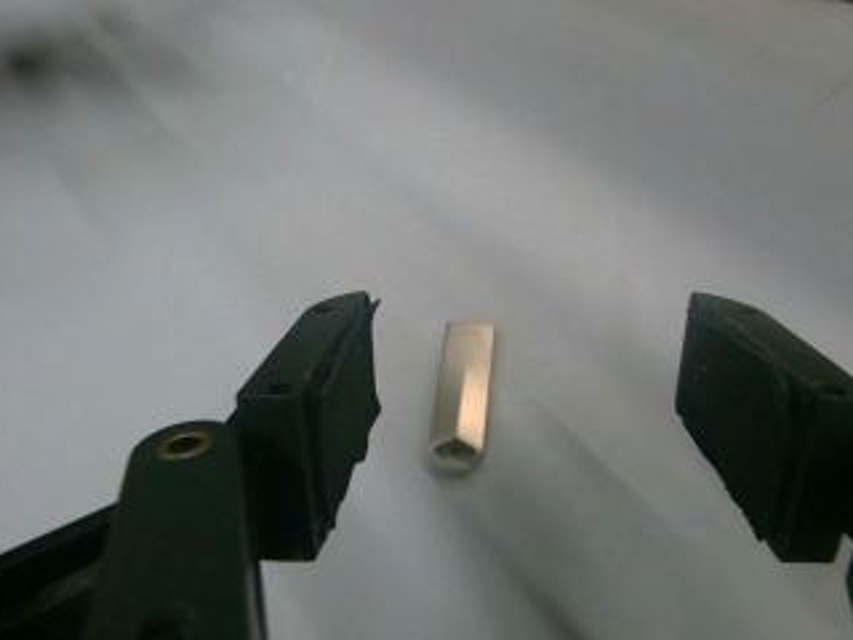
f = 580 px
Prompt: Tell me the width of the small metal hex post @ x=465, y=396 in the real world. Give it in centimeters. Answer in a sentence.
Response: The physical width of the small metal hex post @ x=465, y=396 comes out to 1.2 cm.

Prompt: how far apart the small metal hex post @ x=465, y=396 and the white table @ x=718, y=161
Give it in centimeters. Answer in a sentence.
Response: The white table @ x=718, y=161 lies at a distance from the small metal hex post @ x=465, y=396 of about 11.2 cm.

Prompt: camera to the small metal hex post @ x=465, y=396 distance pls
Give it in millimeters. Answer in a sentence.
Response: The small metal hex post @ x=465, y=396 has a depth from the camera of 134 mm.

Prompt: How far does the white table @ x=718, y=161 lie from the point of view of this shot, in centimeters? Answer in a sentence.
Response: From the lens, the white table @ x=718, y=161 is about 17.9 cm away.

